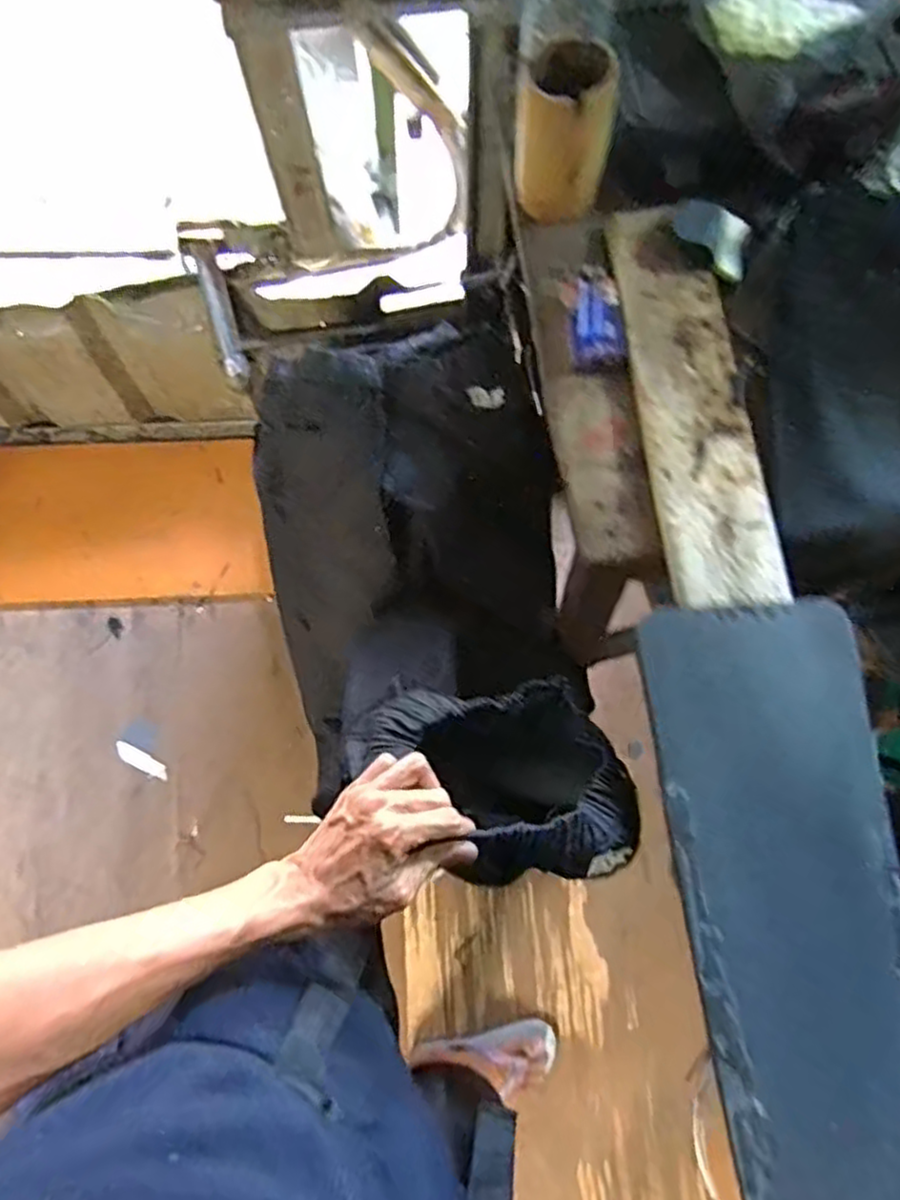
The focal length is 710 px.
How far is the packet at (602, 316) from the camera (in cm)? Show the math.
Opposite edges: (589, 272), (601, 370)
Real size: about 9.7 cm
Apparent size = sqrt((601 - 589)^2 + (370 - 272)^2) = 99 px
Distance from the camera = focal length * real size / apparent size = 710 * 9.7 / 99 = 69.6 cm
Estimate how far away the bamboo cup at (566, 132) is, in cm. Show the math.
Opposite edges: (572, 38), (556, 223)
Real size: about 18.6 cm
Apparent size = sqrt((572 - 556)^2 + (223 - 38)^2) = 186 px
Distance from the camera = focal length * real size / apparent size = 710 * 18.6 / 186 = 71.0 cm
